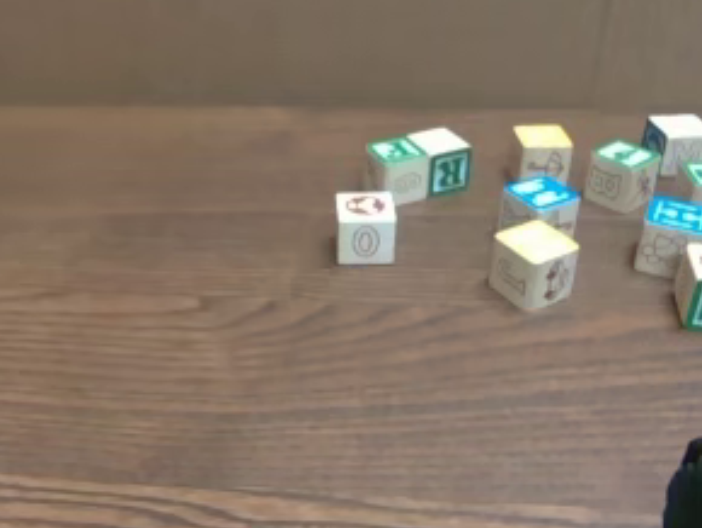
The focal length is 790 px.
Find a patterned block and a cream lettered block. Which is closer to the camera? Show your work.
Patterned block: at (538, 199), depth ~ 42.4 cm
Cream lettered block: at (533, 248), depth ~ 38.2 cm
Comparison: 38.2 < 42.4
Answer: cream lettered block
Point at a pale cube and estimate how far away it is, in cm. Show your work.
Pixel: (366, 209)
Edges: (366, 192), (366, 262)
Size in the image = 262 - 192 = 70 px
Real size ~ 3.8 cm
Distance from the camera = focal length * real size / size in the image = 790 * 3.8 / 70 = 42.9 cm
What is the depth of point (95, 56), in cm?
65.9
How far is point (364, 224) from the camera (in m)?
0.42
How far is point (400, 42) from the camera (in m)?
0.61
